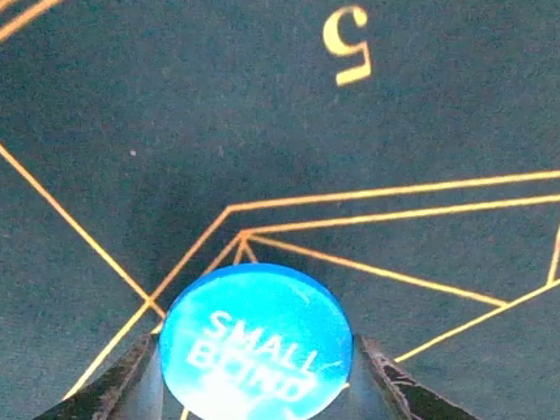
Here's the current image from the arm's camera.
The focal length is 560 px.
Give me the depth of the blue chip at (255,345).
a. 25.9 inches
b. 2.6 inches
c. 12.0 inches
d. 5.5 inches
d. 5.5 inches
